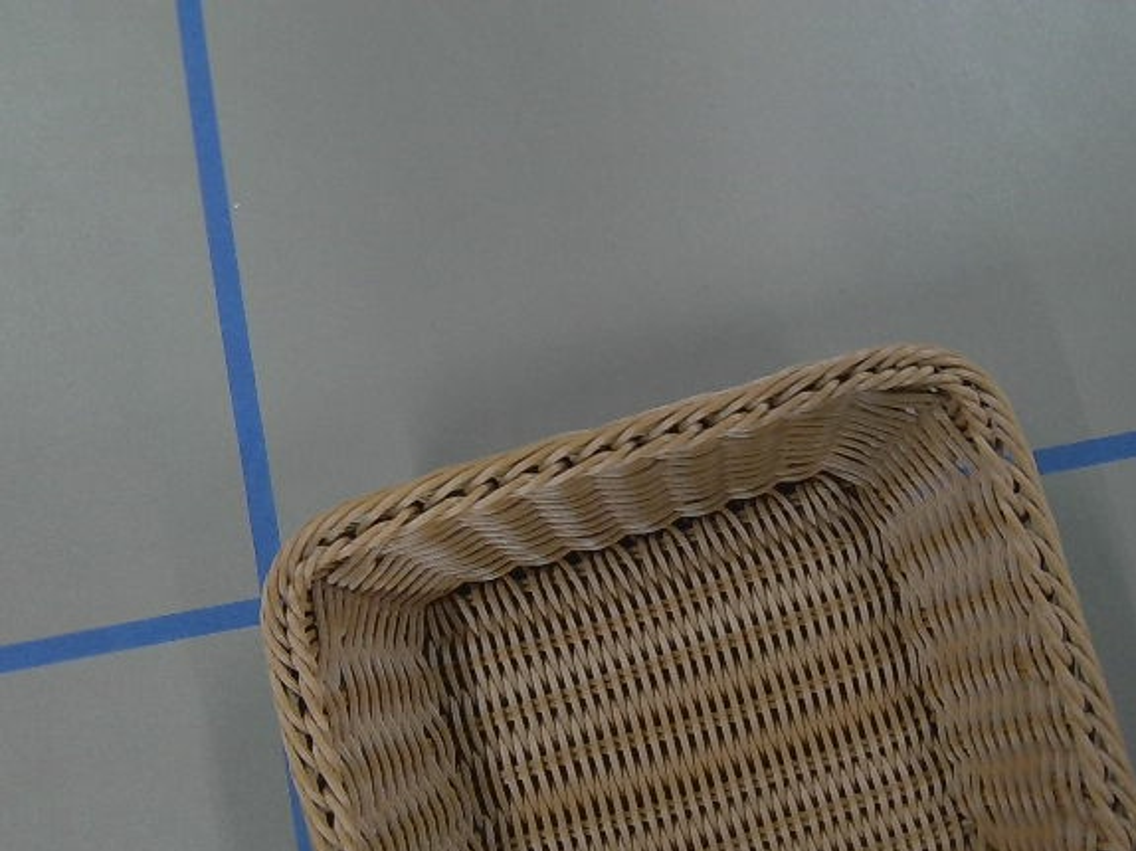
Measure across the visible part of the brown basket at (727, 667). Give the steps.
Actual size ≈ 24.7 cm
Opposite edges: (314, 849), (1085, 629)
Size in the image = √((1085 - 314)² + (849 - 629)²) = 802 px
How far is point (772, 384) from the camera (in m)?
0.29
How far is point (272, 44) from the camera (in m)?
0.38
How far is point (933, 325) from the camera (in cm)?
36.8
